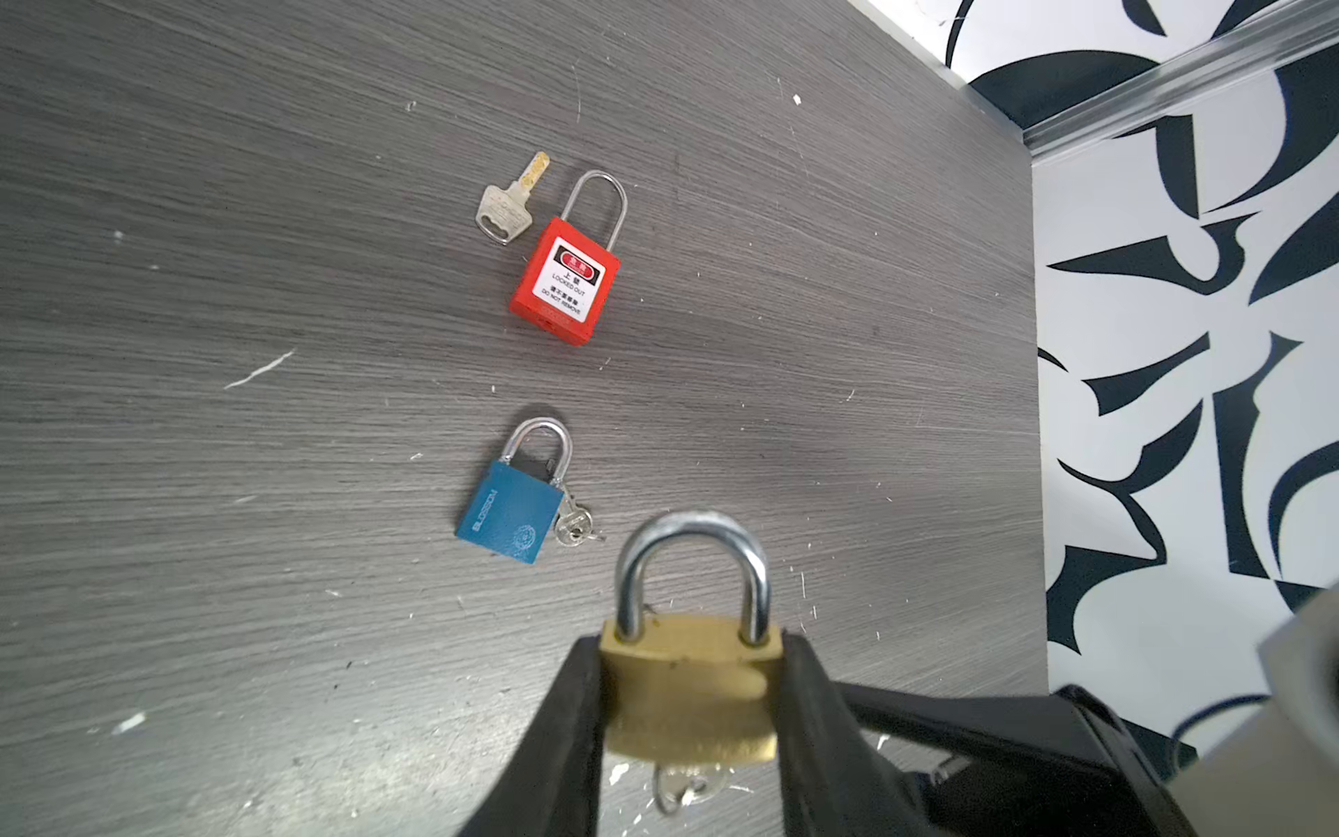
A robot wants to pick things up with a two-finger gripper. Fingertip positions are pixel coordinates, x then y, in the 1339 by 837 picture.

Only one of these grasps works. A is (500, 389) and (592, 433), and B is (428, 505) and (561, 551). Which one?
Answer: B

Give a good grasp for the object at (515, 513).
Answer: [[464, 453], [575, 506]]

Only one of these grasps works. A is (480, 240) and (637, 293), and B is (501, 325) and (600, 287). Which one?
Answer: A

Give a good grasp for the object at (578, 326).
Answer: [[503, 252], [611, 320]]

